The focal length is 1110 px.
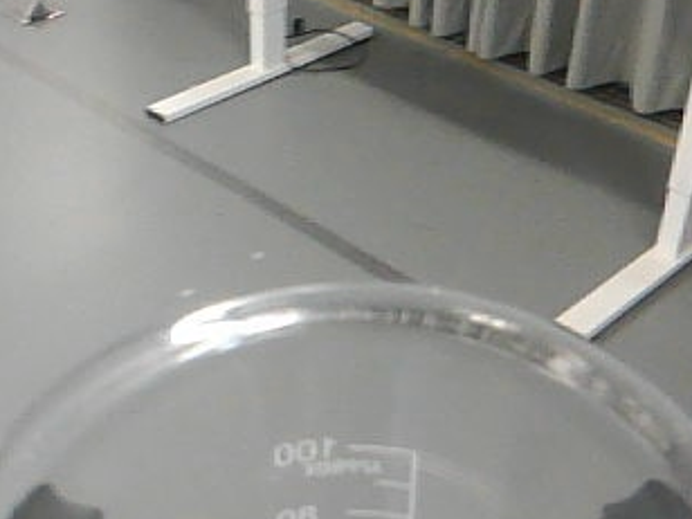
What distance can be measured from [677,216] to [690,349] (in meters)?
0.236

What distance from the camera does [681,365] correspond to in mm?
1757

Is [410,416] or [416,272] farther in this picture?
[416,272]

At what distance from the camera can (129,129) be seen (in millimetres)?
2320

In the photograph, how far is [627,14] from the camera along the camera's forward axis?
2340 mm

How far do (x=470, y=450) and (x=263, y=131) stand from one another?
2246 millimetres

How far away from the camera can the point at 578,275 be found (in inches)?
76.60

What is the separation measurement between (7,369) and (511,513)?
1667 millimetres

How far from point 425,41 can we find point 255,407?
265.8 cm

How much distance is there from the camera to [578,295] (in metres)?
1.895

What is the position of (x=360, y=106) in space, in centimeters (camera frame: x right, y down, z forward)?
(3.2, -33.3, 244.2)

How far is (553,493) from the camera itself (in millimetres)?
109

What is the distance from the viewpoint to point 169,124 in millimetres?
2344

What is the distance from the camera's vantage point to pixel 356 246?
199.2 cm

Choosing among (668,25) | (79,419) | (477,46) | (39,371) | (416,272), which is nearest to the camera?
(79,419)

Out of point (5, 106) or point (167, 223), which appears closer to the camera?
point (167, 223)

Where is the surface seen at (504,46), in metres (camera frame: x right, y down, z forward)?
(0.363, -0.489, 2.571)

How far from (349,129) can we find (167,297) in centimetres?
68.2

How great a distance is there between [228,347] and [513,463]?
3.1 cm

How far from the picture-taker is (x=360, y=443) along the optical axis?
0.367ft

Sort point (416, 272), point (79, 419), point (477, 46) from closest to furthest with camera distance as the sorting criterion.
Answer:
point (79, 419)
point (416, 272)
point (477, 46)

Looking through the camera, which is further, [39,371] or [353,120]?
[353,120]

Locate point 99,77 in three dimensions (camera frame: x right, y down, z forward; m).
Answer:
(-0.549, -0.406, 2.510)
